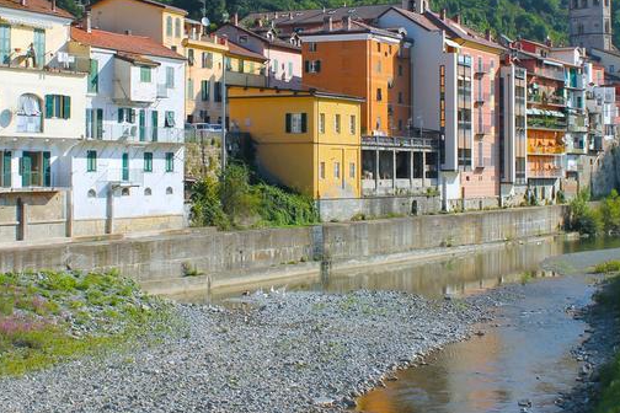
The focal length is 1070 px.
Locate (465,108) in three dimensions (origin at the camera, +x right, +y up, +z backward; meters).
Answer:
(9.66, 6.08, -66.63)

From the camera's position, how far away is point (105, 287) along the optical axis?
33.3 meters

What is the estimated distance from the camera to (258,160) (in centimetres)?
5380

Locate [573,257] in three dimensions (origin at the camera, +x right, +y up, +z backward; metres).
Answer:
(14.21, -2.72, -58.48)

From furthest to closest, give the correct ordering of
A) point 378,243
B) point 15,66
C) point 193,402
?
point 378,243 → point 15,66 → point 193,402

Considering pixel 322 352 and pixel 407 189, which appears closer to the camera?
pixel 322 352

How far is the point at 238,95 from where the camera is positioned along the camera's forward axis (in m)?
54.5

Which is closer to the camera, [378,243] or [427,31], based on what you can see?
[378,243]

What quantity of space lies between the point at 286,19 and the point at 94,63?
1479 inches

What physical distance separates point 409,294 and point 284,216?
8.95 m

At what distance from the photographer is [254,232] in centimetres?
4405

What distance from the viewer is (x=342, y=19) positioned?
6728cm

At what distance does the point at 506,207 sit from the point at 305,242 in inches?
1069

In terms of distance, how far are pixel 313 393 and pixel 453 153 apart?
135 feet

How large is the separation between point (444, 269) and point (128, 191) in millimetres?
17499

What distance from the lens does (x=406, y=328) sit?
114ft

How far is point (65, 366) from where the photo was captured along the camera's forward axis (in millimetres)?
26042

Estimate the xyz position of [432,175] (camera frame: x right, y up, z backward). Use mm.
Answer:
(7311, 1889, -64363)

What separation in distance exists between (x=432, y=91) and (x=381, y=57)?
15.4 feet

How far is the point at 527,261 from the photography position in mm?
56871

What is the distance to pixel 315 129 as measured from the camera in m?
52.6

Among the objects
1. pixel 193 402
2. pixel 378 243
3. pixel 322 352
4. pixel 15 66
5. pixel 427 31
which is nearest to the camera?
pixel 193 402
